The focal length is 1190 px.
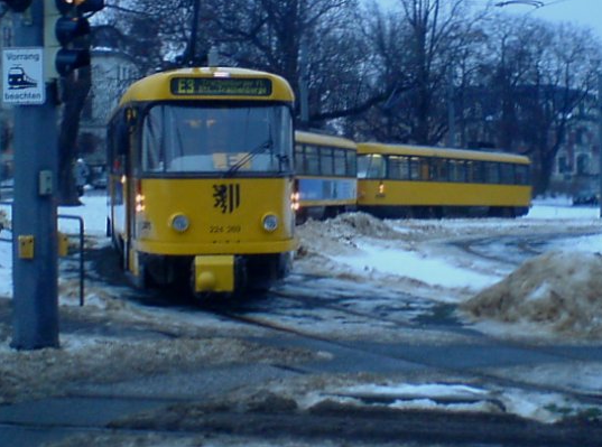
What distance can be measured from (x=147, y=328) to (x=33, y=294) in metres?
2.54

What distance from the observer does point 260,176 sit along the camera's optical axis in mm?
16308

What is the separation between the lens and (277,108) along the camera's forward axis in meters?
16.6

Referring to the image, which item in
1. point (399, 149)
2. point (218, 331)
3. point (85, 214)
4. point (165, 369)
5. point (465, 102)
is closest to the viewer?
point (165, 369)

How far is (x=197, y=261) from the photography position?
15.9m

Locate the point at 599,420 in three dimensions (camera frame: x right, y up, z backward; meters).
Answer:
(2.23, -1.47, -9.08)

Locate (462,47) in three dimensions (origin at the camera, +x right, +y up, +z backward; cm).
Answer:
(790, 861, -5811)

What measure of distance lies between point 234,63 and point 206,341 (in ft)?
95.3

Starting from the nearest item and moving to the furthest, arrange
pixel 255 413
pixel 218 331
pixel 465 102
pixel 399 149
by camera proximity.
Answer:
pixel 255 413 → pixel 218 331 → pixel 399 149 → pixel 465 102

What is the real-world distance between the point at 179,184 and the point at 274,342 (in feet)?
11.5

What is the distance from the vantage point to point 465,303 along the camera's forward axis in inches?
657

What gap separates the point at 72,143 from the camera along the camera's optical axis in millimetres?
38374

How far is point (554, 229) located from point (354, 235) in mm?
15287

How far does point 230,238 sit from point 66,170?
25001 mm

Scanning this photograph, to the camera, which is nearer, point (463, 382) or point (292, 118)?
point (463, 382)

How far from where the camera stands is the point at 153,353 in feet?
38.9

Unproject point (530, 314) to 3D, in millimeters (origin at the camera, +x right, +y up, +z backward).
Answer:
(2905, -1143, -15240)

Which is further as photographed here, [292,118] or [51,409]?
[292,118]

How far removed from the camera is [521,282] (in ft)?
51.9

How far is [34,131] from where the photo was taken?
1149cm

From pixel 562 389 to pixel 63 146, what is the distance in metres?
30.0

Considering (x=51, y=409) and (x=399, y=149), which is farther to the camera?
(x=399, y=149)

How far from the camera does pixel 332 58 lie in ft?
156
